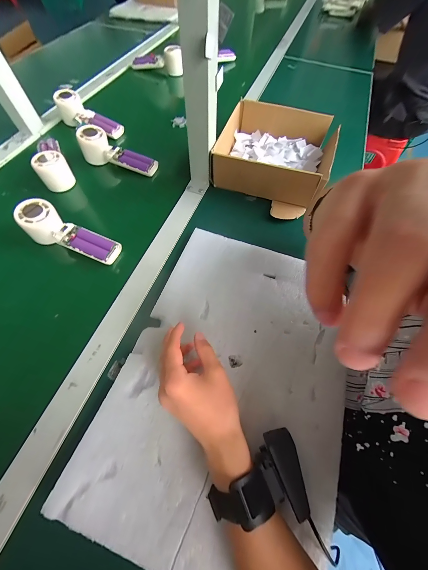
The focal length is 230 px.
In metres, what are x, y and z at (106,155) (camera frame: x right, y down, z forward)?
(-0.226, -0.271, 0.487)

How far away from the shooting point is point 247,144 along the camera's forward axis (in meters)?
0.524

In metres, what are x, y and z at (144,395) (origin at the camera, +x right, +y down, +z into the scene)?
(-0.087, 0.138, 0.290)

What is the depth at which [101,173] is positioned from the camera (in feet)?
1.773

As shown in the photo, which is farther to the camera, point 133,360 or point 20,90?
point 20,90

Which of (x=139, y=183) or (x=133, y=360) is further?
(x=139, y=183)

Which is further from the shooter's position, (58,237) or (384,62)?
(384,62)

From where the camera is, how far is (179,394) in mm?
229

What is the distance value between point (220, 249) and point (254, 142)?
298 mm

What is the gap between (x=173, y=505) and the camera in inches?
9.42

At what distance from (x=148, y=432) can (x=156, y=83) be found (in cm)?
95.1

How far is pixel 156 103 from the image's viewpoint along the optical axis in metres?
0.793

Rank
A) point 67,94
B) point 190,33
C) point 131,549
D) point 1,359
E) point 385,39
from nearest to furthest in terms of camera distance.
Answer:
point 131,549, point 190,33, point 1,359, point 67,94, point 385,39

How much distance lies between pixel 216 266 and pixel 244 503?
0.285m

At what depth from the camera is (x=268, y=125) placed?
1.774 feet

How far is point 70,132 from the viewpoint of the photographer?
0.560 m

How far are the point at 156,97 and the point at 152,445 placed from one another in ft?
3.155

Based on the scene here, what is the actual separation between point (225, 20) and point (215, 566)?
61.2 centimetres

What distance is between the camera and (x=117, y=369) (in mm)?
311

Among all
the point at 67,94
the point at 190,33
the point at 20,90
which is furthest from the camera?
the point at 67,94

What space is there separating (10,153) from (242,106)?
528mm

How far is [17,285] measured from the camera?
0.414 m

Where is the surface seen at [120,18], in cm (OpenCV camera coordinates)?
(-37.9, -108.3, 94.0)
